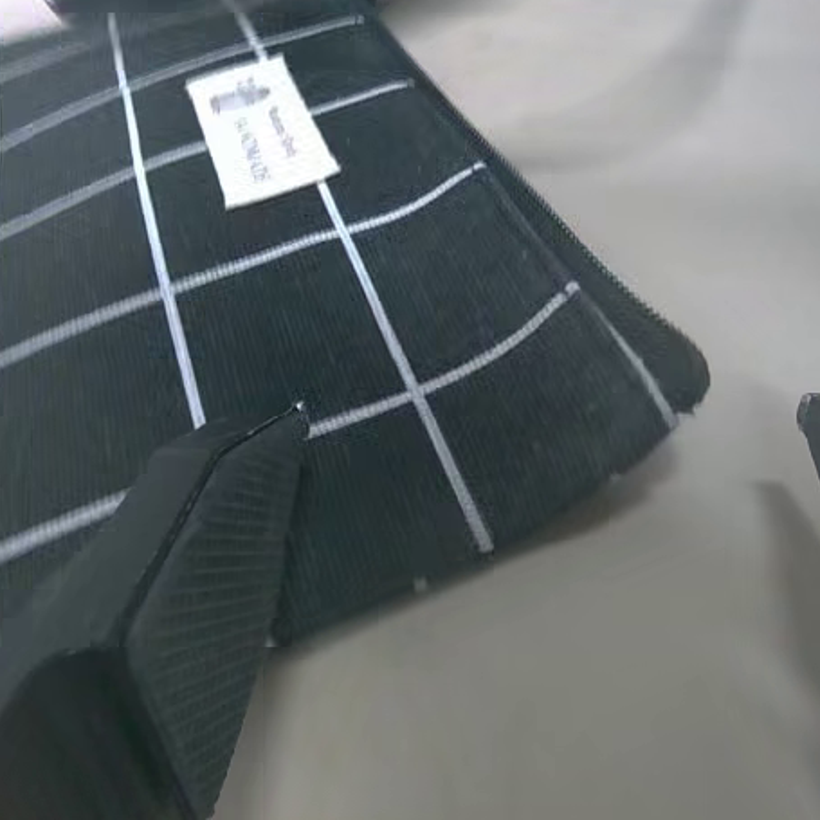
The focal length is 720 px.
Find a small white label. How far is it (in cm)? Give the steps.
Pixel: (264, 139)
Edges: (208, 146), (309, 112)
Apparent size = sqrt((309 - 208)**2 + (146 - 112)**2) = 107 px
Actual size ~ 2.2 cm
Distance = focal length * actual size / apparent size = 720 * 2.2 / 107 = 14.8 cm
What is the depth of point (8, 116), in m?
0.162
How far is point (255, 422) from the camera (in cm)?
8.7
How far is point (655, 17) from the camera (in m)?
0.209
